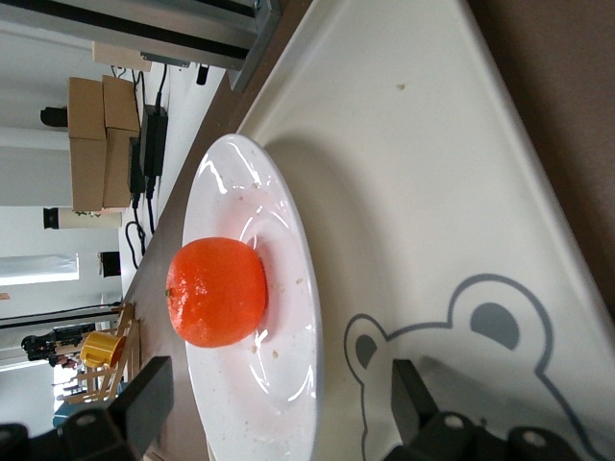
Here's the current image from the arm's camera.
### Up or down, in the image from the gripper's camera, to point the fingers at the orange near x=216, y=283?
up

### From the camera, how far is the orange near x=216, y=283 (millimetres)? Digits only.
229

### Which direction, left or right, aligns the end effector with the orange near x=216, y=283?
left

